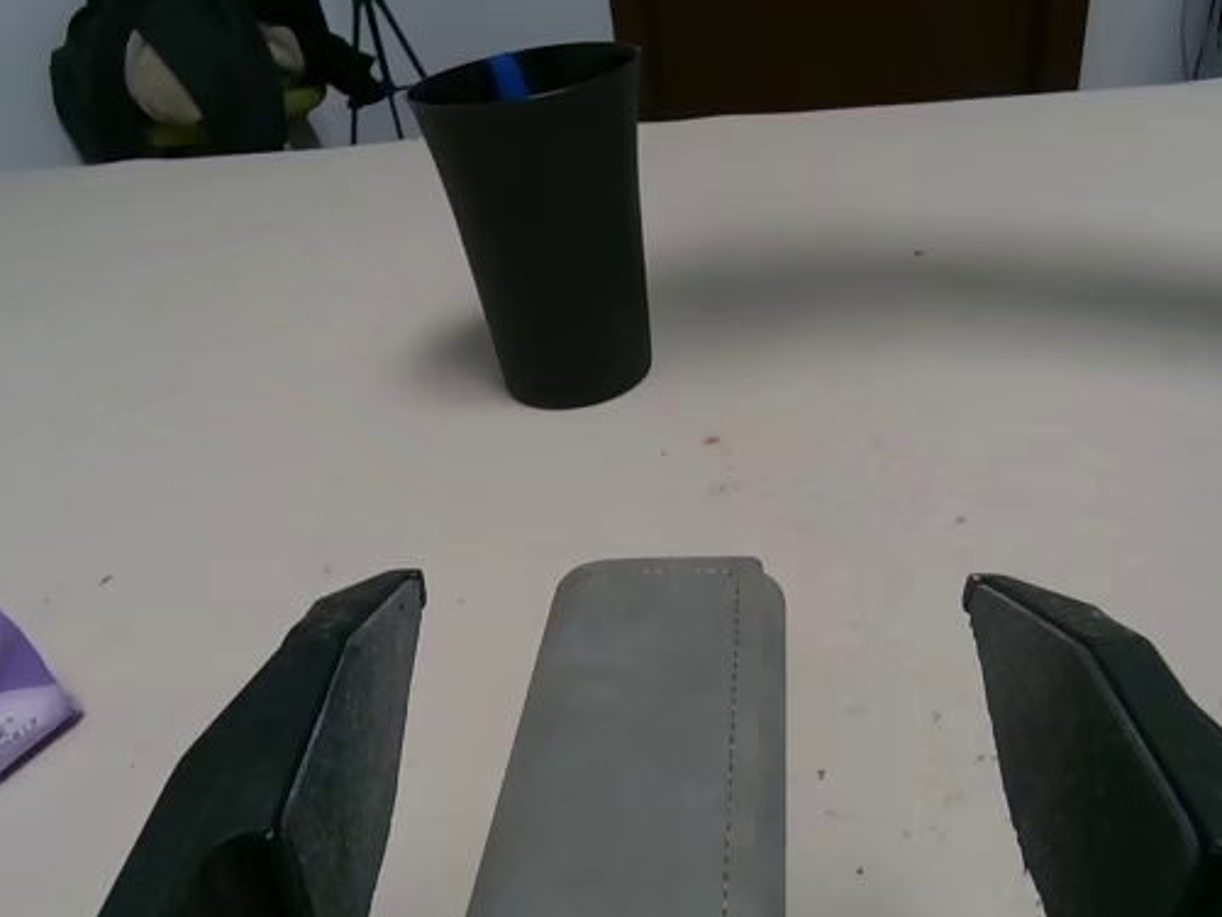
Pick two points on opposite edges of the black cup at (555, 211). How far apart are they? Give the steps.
Real size ~ 13.7 cm
Edges: (518, 54), (600, 401)
Size in pixels = sqrt((600 - 518)**2 + (401 - 54)**2) = 357 px
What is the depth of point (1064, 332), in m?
0.367
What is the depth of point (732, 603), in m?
0.234
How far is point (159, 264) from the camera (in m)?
0.600
